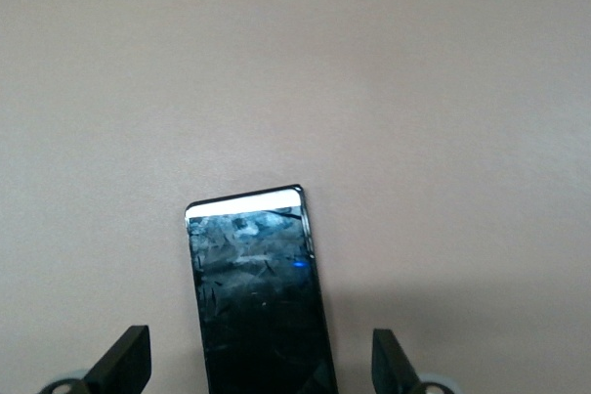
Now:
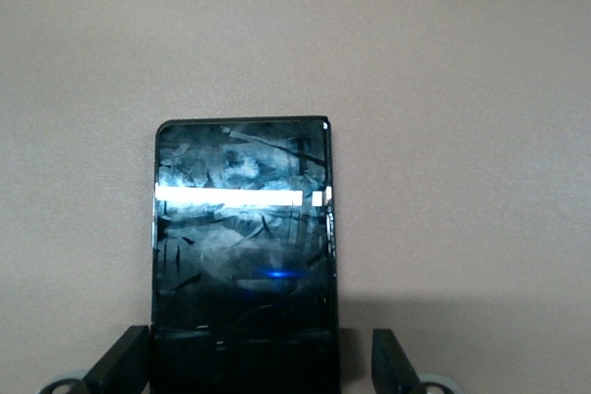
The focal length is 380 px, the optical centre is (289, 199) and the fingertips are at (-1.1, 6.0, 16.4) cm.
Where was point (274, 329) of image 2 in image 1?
[285, 336]
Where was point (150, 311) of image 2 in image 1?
[200, 334]
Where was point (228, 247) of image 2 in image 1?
[245, 284]
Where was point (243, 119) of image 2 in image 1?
[241, 195]
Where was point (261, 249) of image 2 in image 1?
[267, 283]
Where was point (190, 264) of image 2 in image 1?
[222, 299]
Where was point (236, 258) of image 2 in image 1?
[252, 291]
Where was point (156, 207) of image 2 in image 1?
[193, 263]
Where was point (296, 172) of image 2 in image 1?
[284, 227]
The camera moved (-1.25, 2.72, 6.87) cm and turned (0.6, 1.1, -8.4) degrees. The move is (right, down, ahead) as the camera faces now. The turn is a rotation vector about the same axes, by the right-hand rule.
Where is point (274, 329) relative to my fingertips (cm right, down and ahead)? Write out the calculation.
Match in image 1: (285, 336)
Lens distortion: small
Without the rotation = (285, 336) rotated by (-0.6, -1.1, 8.4) degrees = (257, 338)
Parallax in x = 257 - 274 = -17 px
Pixels from centre = 257 - 289 = -32 px
Depth = (focal length * move right - pixels from centre * move ahead) / parallax = (380 * (-1.25) - (-32) * 6.87) / (-17) = (-475 - (-219.84)) / (-17) = -255.16 / (-17) = 15.0 cm
Right of the camera = (x - centre x) * depth / focal length = (274 - 289) * 15.0 / 380 = -0.6 cm
Down from the camera = (y - centre y) * depth / focal length = (329 - 199) * 15.0 / 380 = 5.1 cm
From the fingertips = (right, down, depth) - fingertips = (-0.6, 5.1, 15.0) - (-1.1, 6.0, 16.4) = (0.5, -0.9, -1.4) cm
Between the fingers? yes
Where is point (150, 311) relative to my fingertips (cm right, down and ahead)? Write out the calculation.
Match in image 1: (200, 334)
Lens distortion: small
Without the rotation = (200, 334) rotated by (-0.6, -1.1, 8.4) degrees = (173, 324)
Parallax in x = 173 - 150 = 23 px
Pixels from centre = 173 - 289 = -116 px
Depth = (focal length * move right - pixels from centre * move ahead) / parallax = (380 * (-1.25) - (-116) * 6.87) / 23 = (-475 - (-796.92)) / 23 = 321.92 / 23 = 14.0 cm
Right of the camera = (x - centre x) * depth / focal length = (150 - 289) * 14.0 / 380 = -5.1 cm
Down from the camera = (y - centre y) * depth / focal length = (311 - 199) * 14.0 / 380 = 4.1 cm
From the fingertips = (right, down, depth) - fingertips = (-5.1, 4.1, 14.0) - (-1.1, 6.0, 16.4) = (-4.0, -1.9, -2.4) cm
Between the fingers? no
